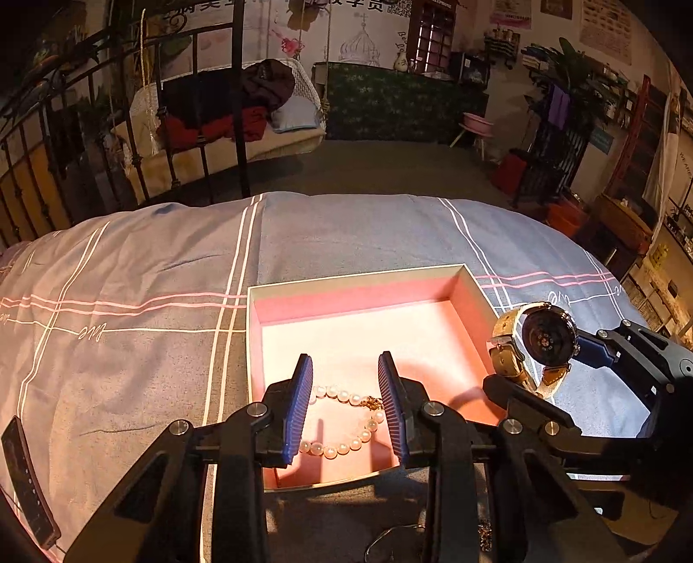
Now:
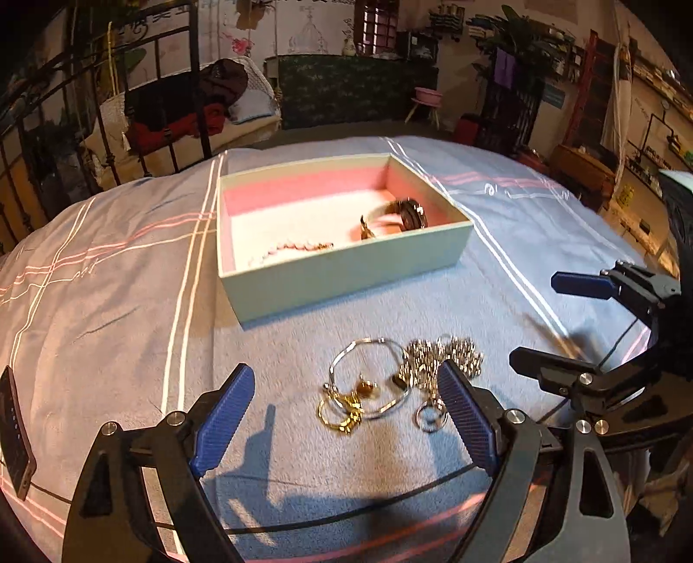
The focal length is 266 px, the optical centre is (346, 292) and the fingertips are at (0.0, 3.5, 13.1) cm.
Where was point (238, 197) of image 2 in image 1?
[271, 305]
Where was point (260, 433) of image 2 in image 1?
out of view
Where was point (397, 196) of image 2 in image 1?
[463, 320]
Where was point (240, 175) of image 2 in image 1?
[275, 285]
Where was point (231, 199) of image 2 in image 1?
[262, 306]
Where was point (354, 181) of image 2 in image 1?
[413, 293]
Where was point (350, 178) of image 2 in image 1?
[408, 290]
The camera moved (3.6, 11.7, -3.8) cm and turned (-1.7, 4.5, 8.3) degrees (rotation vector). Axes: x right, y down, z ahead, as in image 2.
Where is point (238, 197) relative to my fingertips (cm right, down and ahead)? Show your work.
In image 1: (271, 305)
Lens distortion: too large to triangulate
Estimated depth ≈ 25.4 cm
Right of the camera ≈ -11.5 cm
Down from the camera ≈ -10.1 cm
From the fingertips = (right, down, depth) - fingertips = (-11.5, -10.1, 25.4) - (0.0, 3.5, 13.1) = (-11.5, -13.6, 12.3) cm
Would the fingertips close on that exact spot? no
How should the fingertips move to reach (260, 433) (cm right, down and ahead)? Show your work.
In image 1: out of view, so can't triangulate
Estimated depth ≈ 13.1 cm
Right of the camera ≈ -4.9 cm
Down from the camera ≈ 8.1 cm
From the fingertips = (right, down, depth) - fingertips = (-4.9, 8.1, 13.1) - (0.0, 3.5, 13.1) = (-4.9, 4.6, 0.0) cm
Would the fingertips close on that exact spot? no
